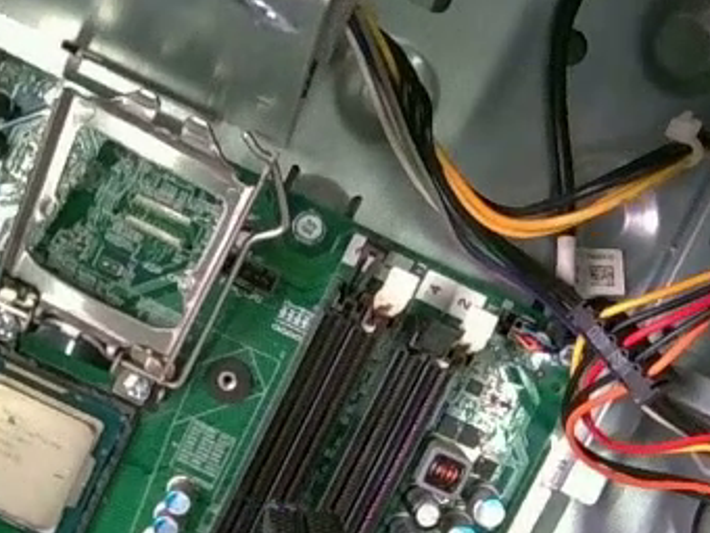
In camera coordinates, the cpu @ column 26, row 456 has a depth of 19.5 centimetres.
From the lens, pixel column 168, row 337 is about 19.7 centimetres away.
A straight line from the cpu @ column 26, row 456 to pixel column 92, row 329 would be 3.6 centimetres long.
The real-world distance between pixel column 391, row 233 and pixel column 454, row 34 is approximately 5.3 centimetres.
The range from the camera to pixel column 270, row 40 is 8.7 centimetres.
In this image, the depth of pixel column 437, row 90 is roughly 21.6 centimetres.
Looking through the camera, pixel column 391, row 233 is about 21.5 centimetres away.
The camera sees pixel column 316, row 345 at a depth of 20.2 centimetres.
